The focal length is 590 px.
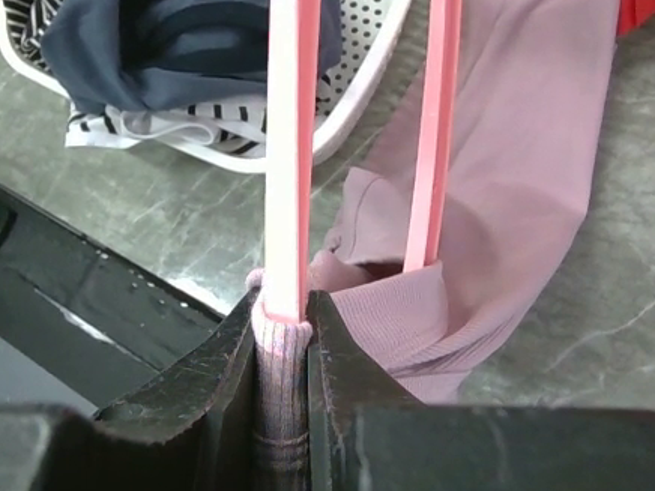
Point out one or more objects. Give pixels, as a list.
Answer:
- hanger (290, 95)

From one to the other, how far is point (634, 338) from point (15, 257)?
21.05 inches

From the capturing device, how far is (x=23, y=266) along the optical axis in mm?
555

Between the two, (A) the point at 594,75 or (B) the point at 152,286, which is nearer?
(A) the point at 594,75

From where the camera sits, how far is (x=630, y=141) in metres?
0.426

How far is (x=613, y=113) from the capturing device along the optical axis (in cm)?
43.2

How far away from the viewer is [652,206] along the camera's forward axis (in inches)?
16.35

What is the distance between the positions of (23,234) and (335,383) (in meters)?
0.564

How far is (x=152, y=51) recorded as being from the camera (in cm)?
38.9

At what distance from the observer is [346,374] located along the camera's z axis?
88mm

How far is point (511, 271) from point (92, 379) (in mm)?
364

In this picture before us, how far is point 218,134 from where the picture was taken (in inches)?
16.69

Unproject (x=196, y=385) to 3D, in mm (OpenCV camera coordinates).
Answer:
(-19, 20, 84)

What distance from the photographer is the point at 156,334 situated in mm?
505

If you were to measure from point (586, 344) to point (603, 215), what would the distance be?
9.2 cm

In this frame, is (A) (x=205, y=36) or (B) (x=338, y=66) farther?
(B) (x=338, y=66)

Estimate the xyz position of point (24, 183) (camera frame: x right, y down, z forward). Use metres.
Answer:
(-0.304, -0.062, 0.578)

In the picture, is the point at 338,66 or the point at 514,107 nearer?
the point at 514,107
